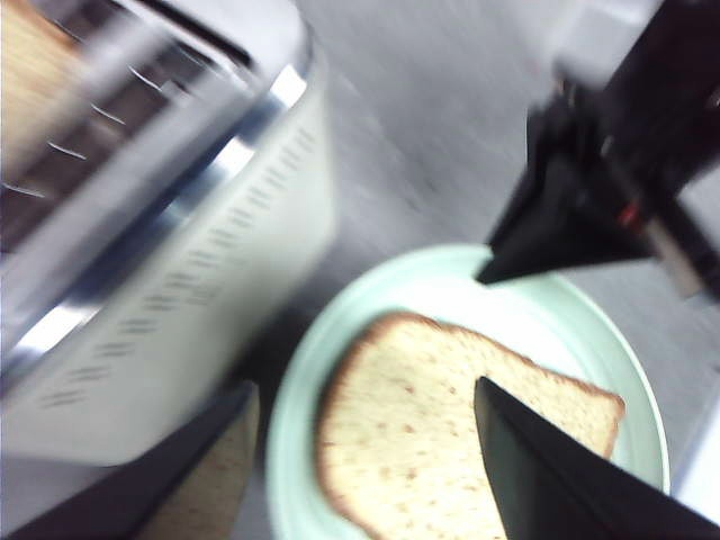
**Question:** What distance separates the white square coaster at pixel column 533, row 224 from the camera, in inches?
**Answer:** no white square coaster visible

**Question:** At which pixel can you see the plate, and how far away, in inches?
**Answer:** column 585, row 325, 10.9 in

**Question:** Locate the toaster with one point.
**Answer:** column 169, row 258

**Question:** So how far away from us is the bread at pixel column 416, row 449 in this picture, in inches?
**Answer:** 9.4 in

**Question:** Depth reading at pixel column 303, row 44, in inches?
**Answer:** 9.3 in

